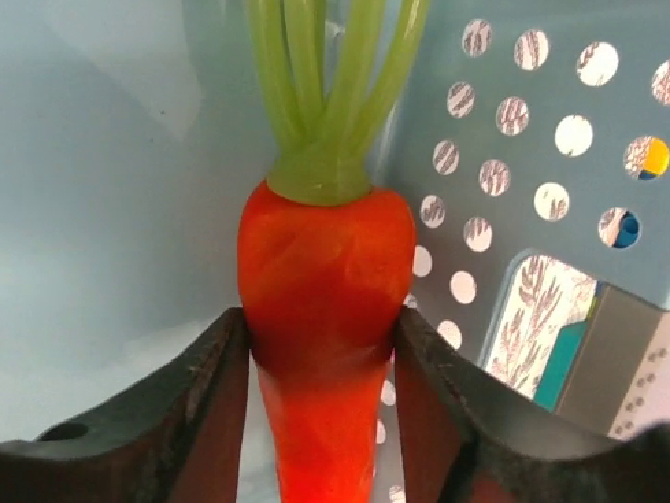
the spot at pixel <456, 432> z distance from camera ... 0.074 meters
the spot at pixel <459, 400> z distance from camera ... 0.086 meters
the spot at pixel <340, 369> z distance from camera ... 0.133 meters
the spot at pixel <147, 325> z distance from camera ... 0.148 meters
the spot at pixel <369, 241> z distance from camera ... 0.123 meters
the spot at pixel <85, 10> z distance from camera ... 0.110 meters
